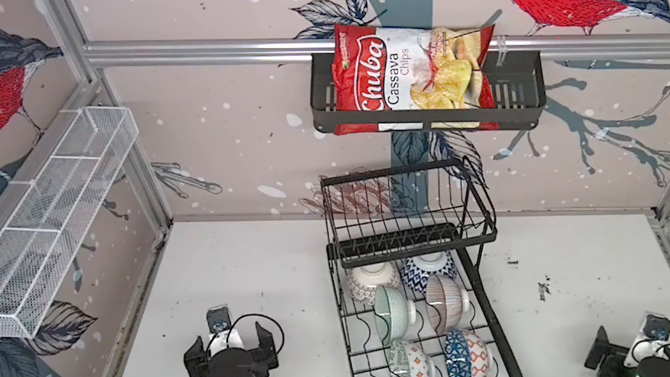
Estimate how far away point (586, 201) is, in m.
1.26
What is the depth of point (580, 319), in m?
1.04
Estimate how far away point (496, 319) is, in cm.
97.4
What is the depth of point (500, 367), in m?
0.96
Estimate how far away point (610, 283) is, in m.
1.11
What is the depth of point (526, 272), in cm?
112.4
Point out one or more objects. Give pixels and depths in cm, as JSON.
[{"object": "white red dotted bowl", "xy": [369, 279], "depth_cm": 103.3}, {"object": "orange and blue patterned bowl", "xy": [418, 269], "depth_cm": 104.8}]
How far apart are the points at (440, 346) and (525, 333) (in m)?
0.19
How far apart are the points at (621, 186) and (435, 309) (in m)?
0.55
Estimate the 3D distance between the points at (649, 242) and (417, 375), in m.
0.69
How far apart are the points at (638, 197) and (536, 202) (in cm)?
23.8
